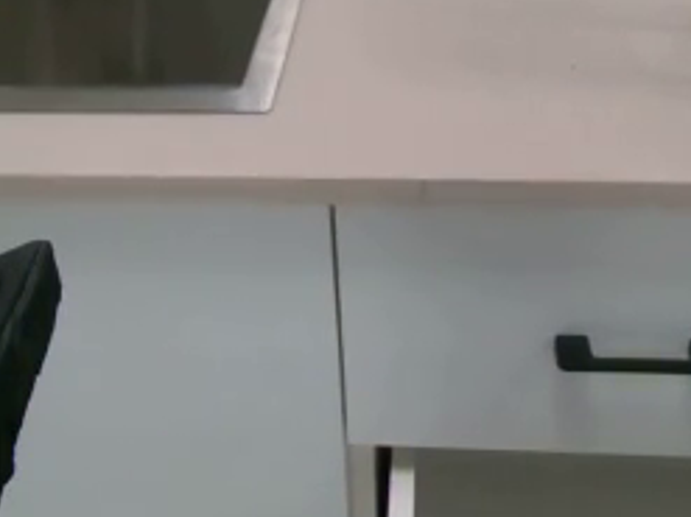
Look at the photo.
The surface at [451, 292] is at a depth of 559 millimetres.
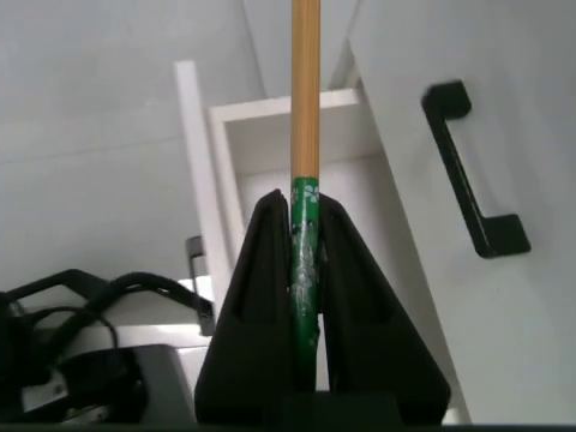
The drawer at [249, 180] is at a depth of 502 millimetres.
